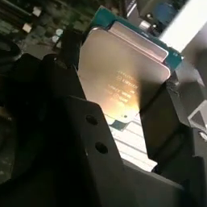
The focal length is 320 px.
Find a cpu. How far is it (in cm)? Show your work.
Location: (120, 74)
Edges: (80, 47), (153, 94)
Span in pixels = √((153 − 80)² + (94 − 47)²) = 87 px
Physical span ≈ 4.0 cm
Depth = focal length × physical span ÷ span in pixels = 320 × 4.0 ÷ 87 = 14.7 cm
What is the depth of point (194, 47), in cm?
37.1
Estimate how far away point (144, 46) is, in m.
0.139
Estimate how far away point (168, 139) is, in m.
0.127
